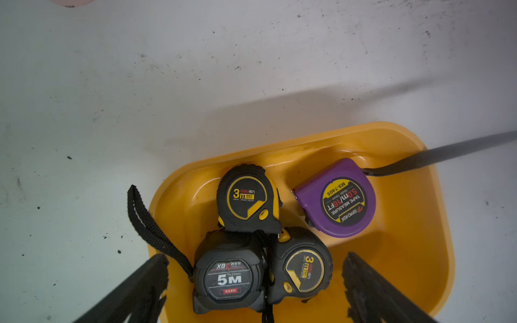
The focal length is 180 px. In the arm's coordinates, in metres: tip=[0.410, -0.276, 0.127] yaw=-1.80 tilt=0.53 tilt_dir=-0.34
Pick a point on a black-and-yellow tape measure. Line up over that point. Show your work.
Black-and-yellow tape measure: pixel (248, 200)
Going straight down, the gripper lands at: (250, 222)
Gap right in the image ≈ -0.001 m
Gap up in the image ≈ 0.019 m
Image right, in the arm's axes = (cos(yaw), sin(yaw)) = (cos(-1.80), sin(-1.80)) = (-0.227, -0.974)
Image up, in the arm's axes = (-sin(yaw), cos(yaw)) = (0.974, -0.227)
Move = gap right × image right + gap up × image up = -0.001 × (-0.227, -0.974) + 0.019 × (0.974, -0.227) = (0.019, -0.003) m
New position = tip + move = (0.410, -0.276) + (0.019, -0.003) = (0.429, -0.279) m
Distance to move = √(0.019² + (-0.003)²) = 0.019 m
Lined up to begin with (within 0.02 m)? 0.019 < 0.02, so yes
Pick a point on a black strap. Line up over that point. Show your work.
Black strap: pixel (424, 158)
Going straight down, the gripper lands at: (250, 222)
Gap right in the image ≈ 0.144 m
Gap up in the image ≈ 0.054 m
Image right, in the arm's axes = (cos(yaw), sin(yaw)) = (cos(-1.80), sin(-1.80)) = (-0.227, -0.974)
Image up, in the arm's axes = (-sin(yaw), cos(yaw)) = (0.974, -0.227)
Move = gap right × image right + gap up × image up = 0.144 × (-0.227, -0.974) + 0.054 × (0.974, -0.227) = (0.020, -0.153) m
New position = tip + move = (0.410, -0.276) + (0.020, -0.153) = (0.430, -0.429) m
Distance to move = √(0.020² + (-0.153)²) = 0.154 m
Lined up to begin with (within 0.02 m)? 0.154 ≥ 0.02, so no
